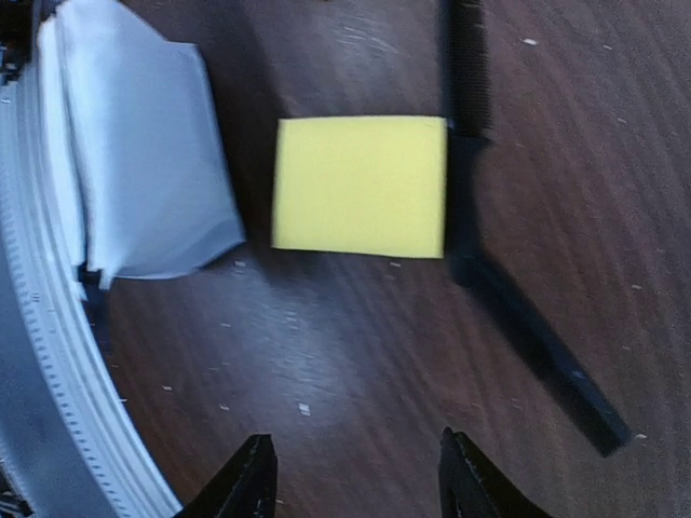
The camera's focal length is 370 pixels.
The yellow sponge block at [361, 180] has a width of 9 cm.
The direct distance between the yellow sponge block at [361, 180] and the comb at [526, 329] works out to 12 cm.
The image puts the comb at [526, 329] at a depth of 19 cm.
